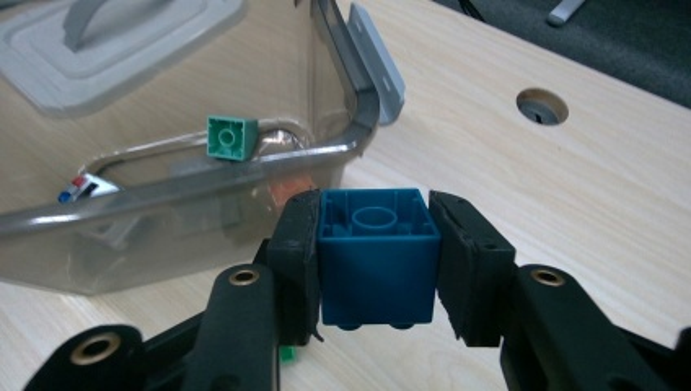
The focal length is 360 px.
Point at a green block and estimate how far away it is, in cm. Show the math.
Pixel: (232, 132)
Edges: (208, 136), (256, 140)
Span in the image = sqrt((256 - 208)**2 + (140 - 136)**2) = 48 px
Real span ~ 3.9 cm
Depth = focal length * real span / span in the image = 360 * 3.9 / 48 = 29.2 cm
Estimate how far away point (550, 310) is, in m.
0.058
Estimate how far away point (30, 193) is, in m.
0.284
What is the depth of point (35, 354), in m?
0.226
